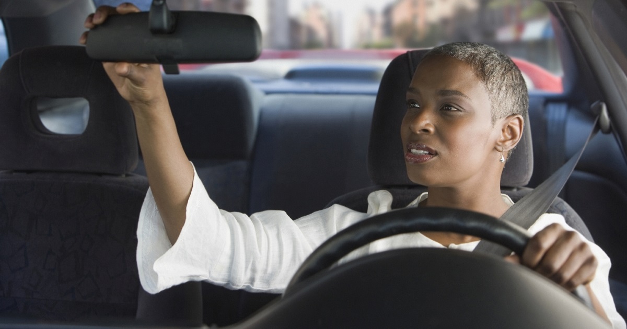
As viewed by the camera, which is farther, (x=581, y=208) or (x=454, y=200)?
(x=581, y=208)

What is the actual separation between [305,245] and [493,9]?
573 cm

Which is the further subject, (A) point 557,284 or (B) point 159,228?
(B) point 159,228

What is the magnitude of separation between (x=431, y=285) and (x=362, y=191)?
0.93 m

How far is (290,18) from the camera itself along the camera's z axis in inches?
203

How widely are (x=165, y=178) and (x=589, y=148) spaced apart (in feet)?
5.61

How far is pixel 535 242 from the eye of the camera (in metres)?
0.92

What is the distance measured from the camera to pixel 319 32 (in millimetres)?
4926

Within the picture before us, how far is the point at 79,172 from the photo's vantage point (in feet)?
6.06

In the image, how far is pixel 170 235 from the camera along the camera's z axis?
1366 mm

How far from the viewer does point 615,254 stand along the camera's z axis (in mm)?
2242

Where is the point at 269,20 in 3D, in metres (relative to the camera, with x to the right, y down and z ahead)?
(-0.28, -0.92, 4.48)

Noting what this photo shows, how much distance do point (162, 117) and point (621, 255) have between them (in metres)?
1.60

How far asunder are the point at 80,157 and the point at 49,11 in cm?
70

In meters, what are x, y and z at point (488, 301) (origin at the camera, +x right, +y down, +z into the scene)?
(0.20, 0.16, 0.80)

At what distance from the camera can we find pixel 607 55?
80.0 inches

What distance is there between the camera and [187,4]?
2.17m

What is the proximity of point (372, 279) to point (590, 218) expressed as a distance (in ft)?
6.07

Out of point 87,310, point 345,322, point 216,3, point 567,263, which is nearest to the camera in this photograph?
point 345,322

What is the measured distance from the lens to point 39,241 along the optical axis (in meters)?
1.82

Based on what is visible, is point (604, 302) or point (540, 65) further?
point (540, 65)

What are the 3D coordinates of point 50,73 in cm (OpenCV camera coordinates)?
(-67, -23, 179)

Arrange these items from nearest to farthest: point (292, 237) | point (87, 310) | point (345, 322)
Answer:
point (345, 322), point (292, 237), point (87, 310)
